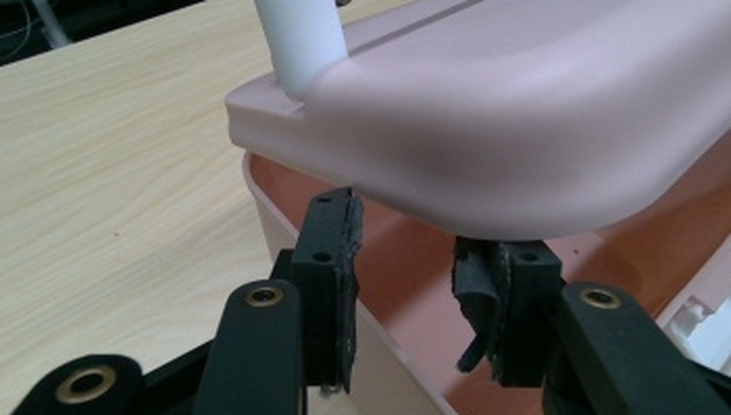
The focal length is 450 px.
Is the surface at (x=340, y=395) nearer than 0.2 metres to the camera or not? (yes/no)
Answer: No.
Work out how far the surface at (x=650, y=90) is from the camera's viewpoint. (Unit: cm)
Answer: Estimated at 9.8 centimetres.
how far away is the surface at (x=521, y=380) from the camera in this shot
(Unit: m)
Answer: The camera is 0.082 metres from the surface at (x=521, y=380).
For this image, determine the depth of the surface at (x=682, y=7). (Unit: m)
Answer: Its depth is about 0.111 metres.
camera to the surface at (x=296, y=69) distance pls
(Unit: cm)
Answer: 12.7 centimetres from the camera.
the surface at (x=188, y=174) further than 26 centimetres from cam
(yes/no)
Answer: Yes.
